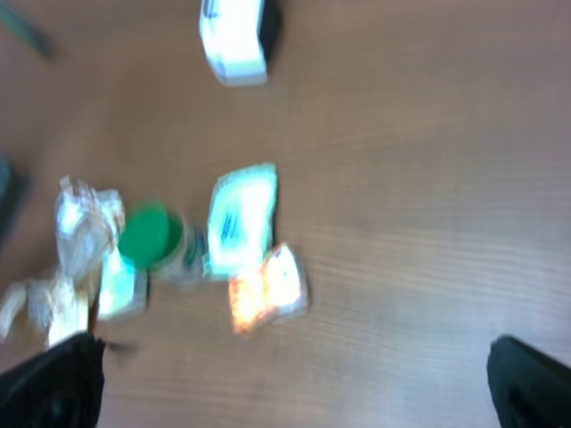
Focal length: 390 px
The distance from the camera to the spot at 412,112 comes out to 0.410 meters.
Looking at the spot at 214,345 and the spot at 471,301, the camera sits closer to the spot at 471,301.
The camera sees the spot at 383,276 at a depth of 0.354 meters.
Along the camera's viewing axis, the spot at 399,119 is 0.414 meters out.
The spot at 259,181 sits 0.439 meters from the camera.
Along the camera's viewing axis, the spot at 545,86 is 0.357 meters out.
